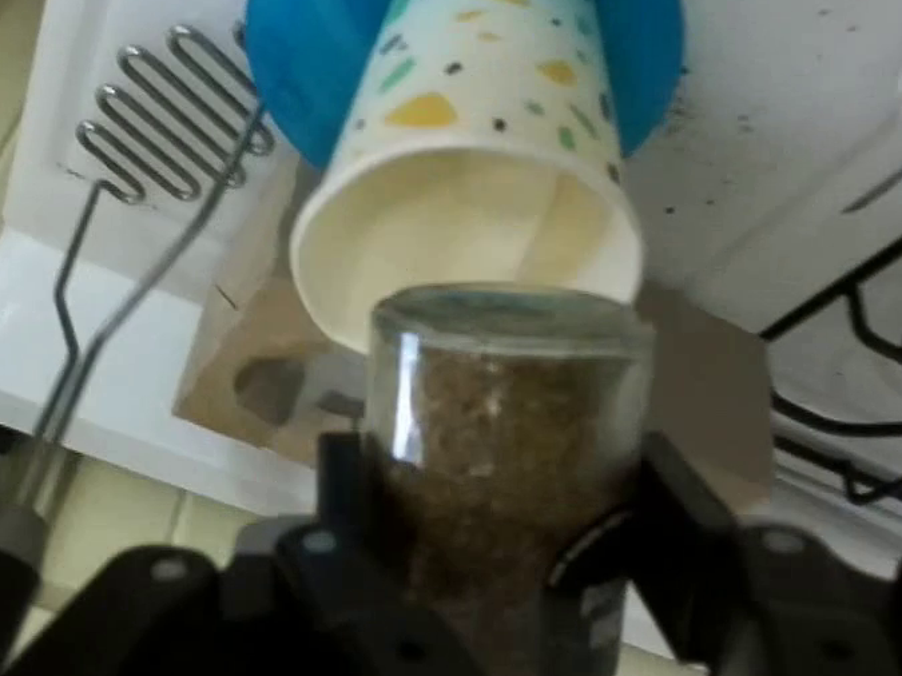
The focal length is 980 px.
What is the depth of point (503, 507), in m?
0.141
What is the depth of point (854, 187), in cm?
33.2
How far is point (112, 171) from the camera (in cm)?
39.2
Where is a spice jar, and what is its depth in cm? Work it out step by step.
Location: (509, 364)
Opposite edges: (379, 487), (620, 504)
Size in pixels = √((620 - 379)² + (504 - 487)²) = 242 px
Actual size ≈ 3.6 cm
Distance from the camera = focal length × actual size / size in pixels = 980 × 3.6 / 242 = 14.6 cm
